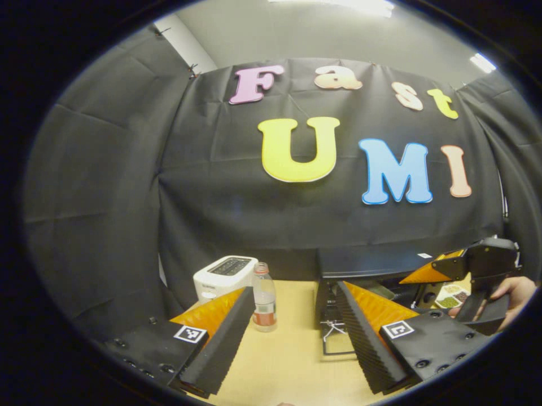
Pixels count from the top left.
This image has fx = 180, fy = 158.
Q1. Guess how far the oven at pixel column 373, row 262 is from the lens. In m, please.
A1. 0.39 m

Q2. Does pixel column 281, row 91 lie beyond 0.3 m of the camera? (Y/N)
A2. Y

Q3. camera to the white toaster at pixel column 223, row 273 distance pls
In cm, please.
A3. 42 cm

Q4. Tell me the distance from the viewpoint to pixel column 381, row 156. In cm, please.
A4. 65 cm

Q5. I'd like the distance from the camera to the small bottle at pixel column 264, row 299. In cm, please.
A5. 36 cm

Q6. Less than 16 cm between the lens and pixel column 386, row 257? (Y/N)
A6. N

